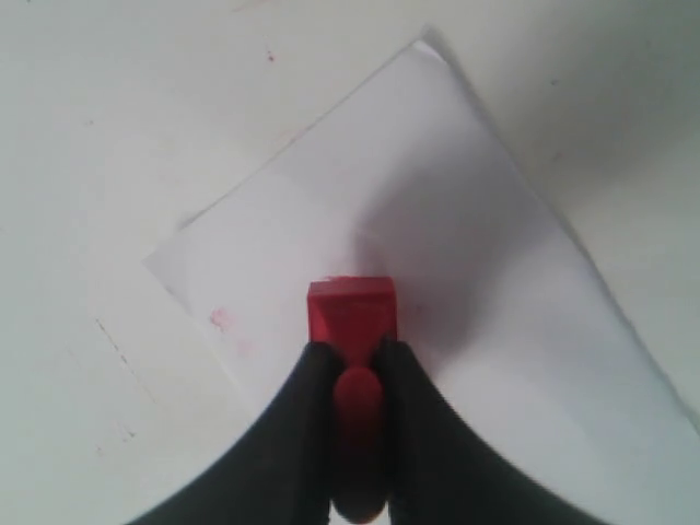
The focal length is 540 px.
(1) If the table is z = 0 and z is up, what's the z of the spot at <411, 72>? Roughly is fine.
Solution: ~0cm
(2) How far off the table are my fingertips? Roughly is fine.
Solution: ~3cm
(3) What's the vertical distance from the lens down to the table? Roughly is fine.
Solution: ~13cm
